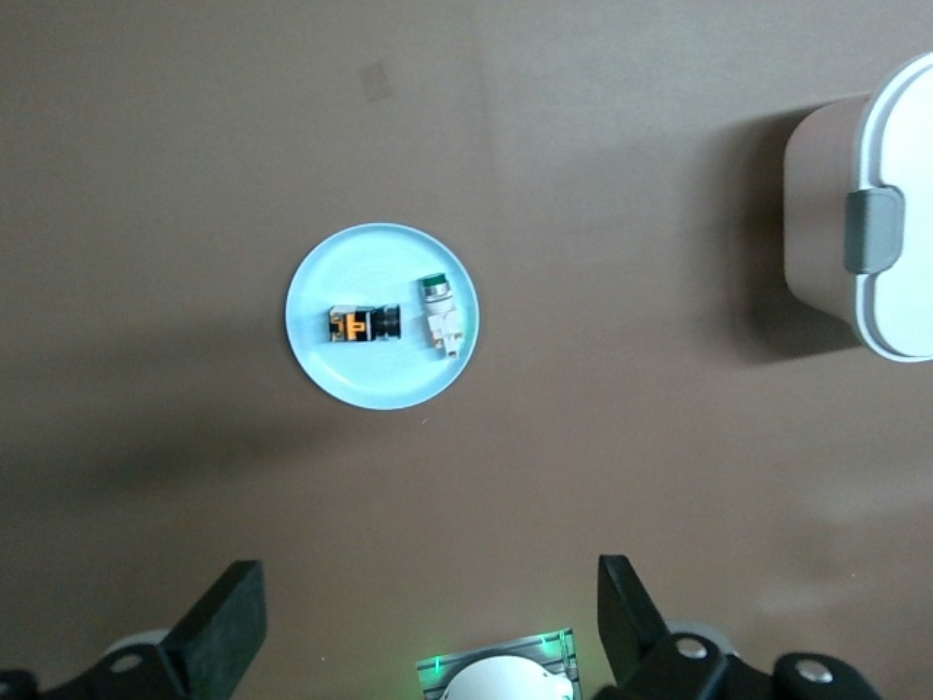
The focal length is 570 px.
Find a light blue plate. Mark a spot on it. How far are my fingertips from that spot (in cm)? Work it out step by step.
Where the fingertips would meet: at (435, 569), depth ≈ 16.4 cm
Light blue plate: at (371, 263), depth ≈ 54.6 cm
Ahead = object depth − fingertip depth = 54.6 − 16.4 = 38.2 cm
Right of the fingertips ≈ -8.6 cm
Down from the fingertips ≈ -15.2 cm
Straight-line distance = √(ahead² + right² + down²) = √(38.2² + (-8.6)² + (-15.2)²) = 42.0 cm
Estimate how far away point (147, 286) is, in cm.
53.4
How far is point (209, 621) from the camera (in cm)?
11.8
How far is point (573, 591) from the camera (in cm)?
67.7
